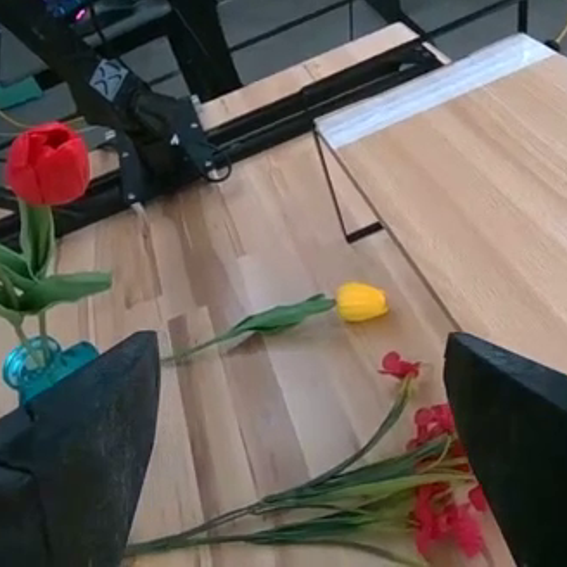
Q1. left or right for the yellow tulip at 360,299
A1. Right

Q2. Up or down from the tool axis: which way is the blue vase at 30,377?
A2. Down

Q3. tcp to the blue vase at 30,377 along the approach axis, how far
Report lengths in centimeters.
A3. 26.7 centimeters

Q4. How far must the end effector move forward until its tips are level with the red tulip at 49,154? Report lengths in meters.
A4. 0.121 meters

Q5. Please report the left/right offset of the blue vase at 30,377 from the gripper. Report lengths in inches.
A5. 7.2 inches left

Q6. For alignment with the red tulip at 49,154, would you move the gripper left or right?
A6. Left

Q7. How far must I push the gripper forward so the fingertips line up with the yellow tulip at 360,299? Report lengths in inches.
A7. 13.9 inches

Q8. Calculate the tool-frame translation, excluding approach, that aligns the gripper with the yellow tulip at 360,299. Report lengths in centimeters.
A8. 7.8 centimeters right, 15.3 centimeters down

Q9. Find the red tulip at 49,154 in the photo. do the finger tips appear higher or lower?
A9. Lower

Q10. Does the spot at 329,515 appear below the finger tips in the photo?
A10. Yes

